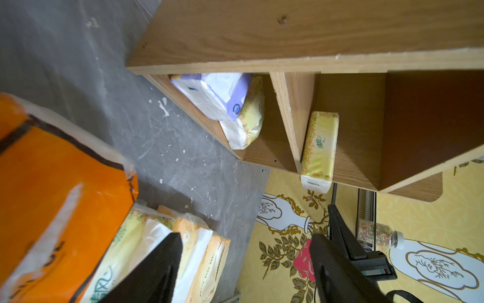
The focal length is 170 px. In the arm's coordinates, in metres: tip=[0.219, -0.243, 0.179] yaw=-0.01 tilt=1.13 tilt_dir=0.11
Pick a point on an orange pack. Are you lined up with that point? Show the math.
Orange pack: at (69, 181)
Going straight down, the gripper lands at: (131, 194)
Error right in the picture: about -0.031 m
Error up in the picture: about 0.030 m
Picture right, in the arm's axes = (cos(yaw), sin(yaw)) = (cos(-0.01), sin(-0.01)) = (1.000, -0.010)
Picture up, in the arm's axes = (-sin(yaw), cos(yaw)) = (0.010, 1.000)
Move = error right * picture right + error up * picture up = -0.031 * (1.000, -0.010) + 0.030 * (0.010, 1.000) = (-0.031, 0.030) m
Goal = tip + move = (0.219, -0.243) + (-0.031, 0.030) = (0.188, -0.213) m
Distance to move = sqrt((-0.031)^2 + 0.030^2) = 0.043 m
Lined up (within 0.02 m)? 0.043 >= 0.02, so no
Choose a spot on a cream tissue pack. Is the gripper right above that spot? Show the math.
Cream tissue pack: at (321, 136)
Going straight down, the gripper lands at: (131, 194)
Error right in the picture: about 0.258 m
Error up in the picture: about -0.009 m (measured parallel to the ground, though from here the point appears above the landing spot)
Picture right, in the arm's axes = (cos(yaw), sin(yaw)) = (cos(-0.01), sin(-0.01)) = (1.000, -0.010)
Picture up, in the arm's axes = (-sin(yaw), cos(yaw)) = (0.010, 1.000)
Move = error right * picture right + error up * picture up = 0.258 * (1.000, -0.010) + (-0.009) * (0.010, 1.000) = (0.258, -0.012) m
Goal = tip + move = (0.219, -0.243) + (0.258, -0.012) = (0.477, -0.255) m
Distance to move = sqrt(0.258^2 + (-0.012)^2) = 0.258 m
Lined up (within 0.02 m)? 0.258 >= 0.02, so no
